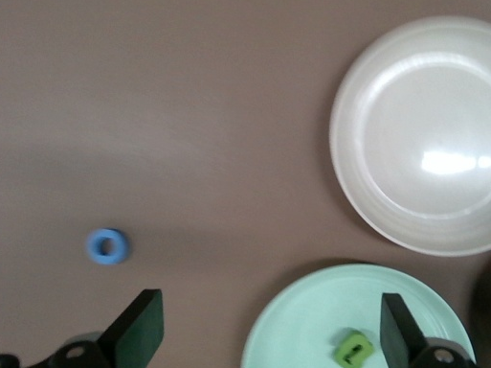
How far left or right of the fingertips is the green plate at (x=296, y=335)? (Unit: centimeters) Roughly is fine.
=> right: 1 centimetre
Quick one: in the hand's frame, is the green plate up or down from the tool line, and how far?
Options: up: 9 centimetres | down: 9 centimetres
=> down: 9 centimetres
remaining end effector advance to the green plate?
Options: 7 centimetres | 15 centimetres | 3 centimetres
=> 15 centimetres
